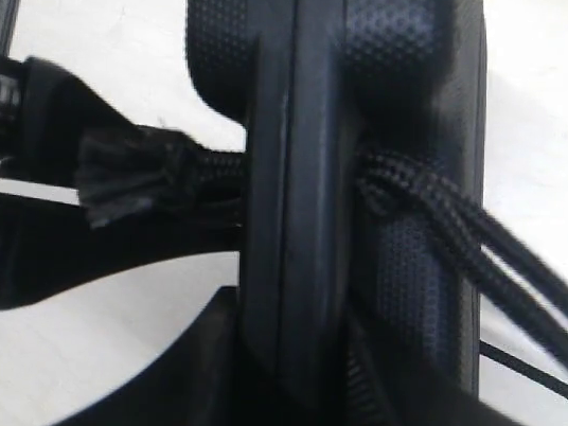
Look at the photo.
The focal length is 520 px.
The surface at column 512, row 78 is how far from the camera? The depth is 27.2 centimeters.
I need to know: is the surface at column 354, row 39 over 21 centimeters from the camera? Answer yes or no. no
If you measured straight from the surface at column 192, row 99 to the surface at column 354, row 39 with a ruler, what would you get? Approximately 23.2 centimeters.
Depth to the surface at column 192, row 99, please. Close to 31.2 centimeters.
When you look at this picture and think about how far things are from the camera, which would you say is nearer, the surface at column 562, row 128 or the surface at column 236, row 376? The surface at column 236, row 376, I think.
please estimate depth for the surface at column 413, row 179 Roughly 10.8 centimeters.
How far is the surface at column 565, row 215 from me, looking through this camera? Close to 26.4 centimeters.
